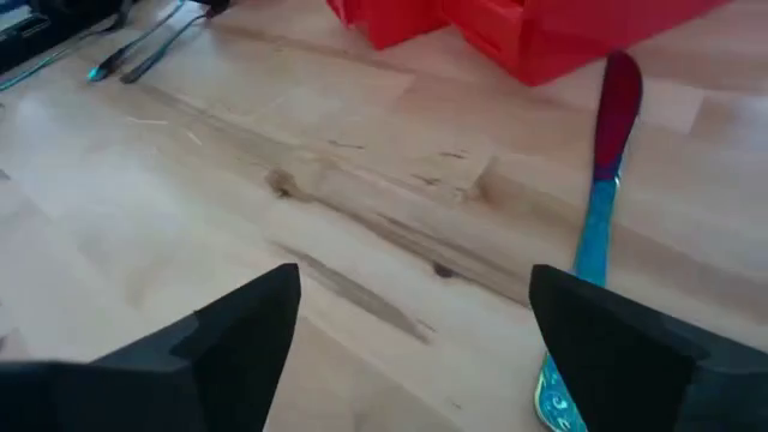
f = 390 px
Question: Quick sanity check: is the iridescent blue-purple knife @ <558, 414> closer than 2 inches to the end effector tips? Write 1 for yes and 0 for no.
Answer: 0

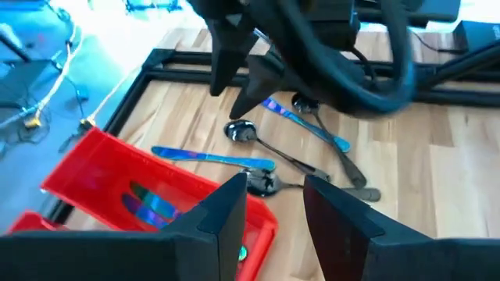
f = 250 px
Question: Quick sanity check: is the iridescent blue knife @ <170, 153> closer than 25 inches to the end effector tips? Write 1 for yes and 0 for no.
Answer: 1

